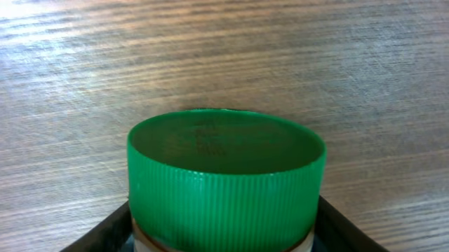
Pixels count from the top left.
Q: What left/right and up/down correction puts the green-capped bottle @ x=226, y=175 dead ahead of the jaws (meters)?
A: right: 0.001, up: 0.035
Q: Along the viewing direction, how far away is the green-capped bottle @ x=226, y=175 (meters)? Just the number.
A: 0.059
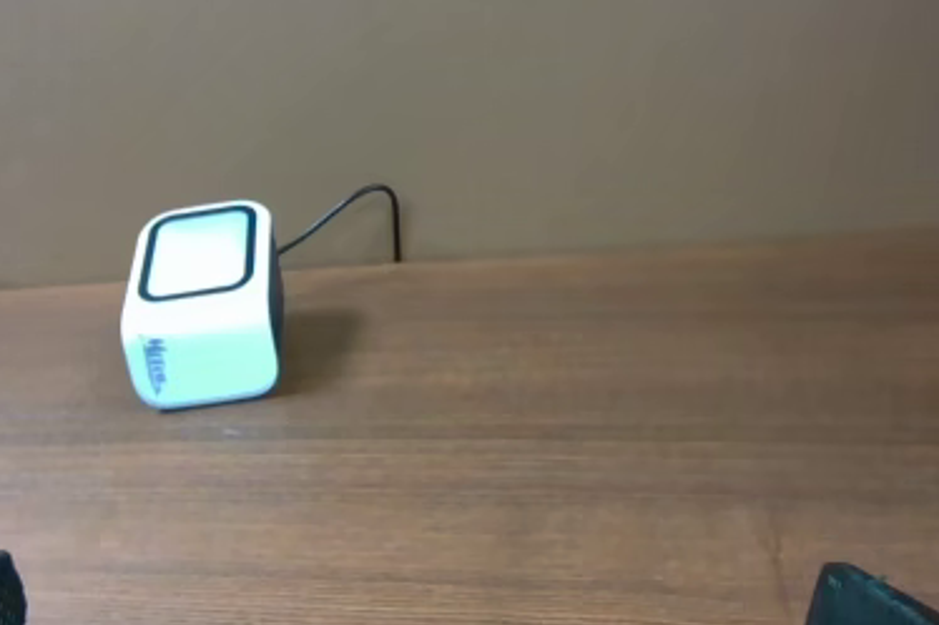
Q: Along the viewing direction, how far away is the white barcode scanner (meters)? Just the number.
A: 0.479
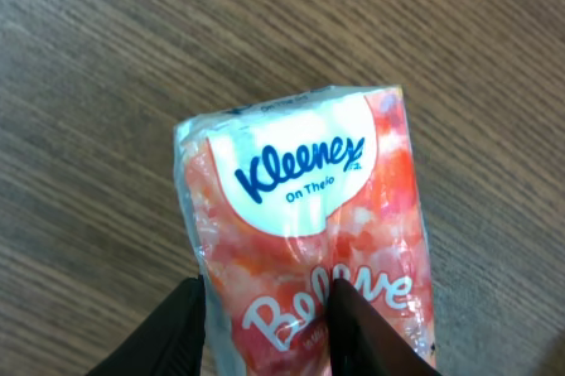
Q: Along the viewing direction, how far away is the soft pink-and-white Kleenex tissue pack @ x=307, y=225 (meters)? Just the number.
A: 0.082
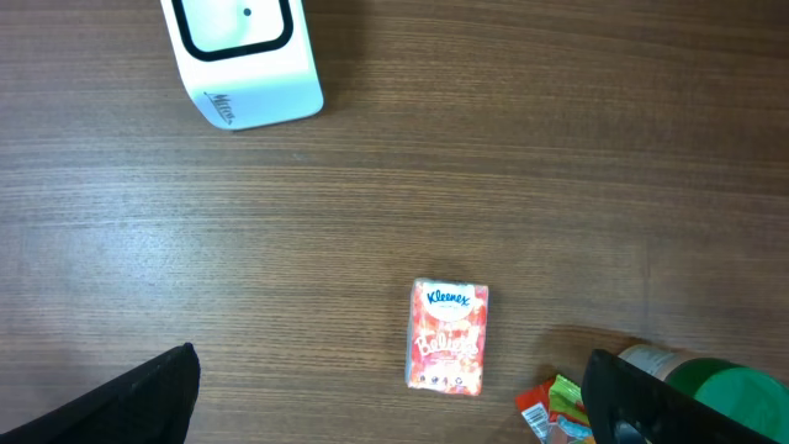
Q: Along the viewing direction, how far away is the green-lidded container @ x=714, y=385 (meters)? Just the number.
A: 0.216
